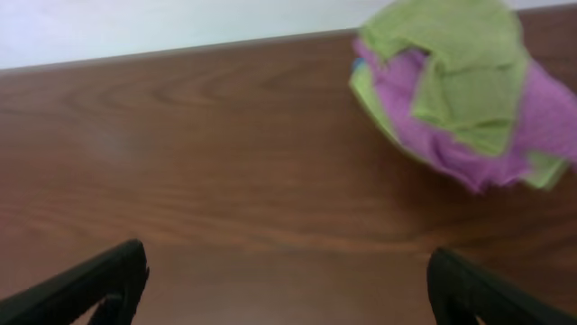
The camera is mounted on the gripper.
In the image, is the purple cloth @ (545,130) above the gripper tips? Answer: Yes
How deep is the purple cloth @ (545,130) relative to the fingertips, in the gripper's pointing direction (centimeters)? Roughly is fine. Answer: 18 cm
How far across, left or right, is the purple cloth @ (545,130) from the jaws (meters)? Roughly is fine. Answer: Right 0.24 m
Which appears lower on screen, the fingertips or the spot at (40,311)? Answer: The spot at (40,311)
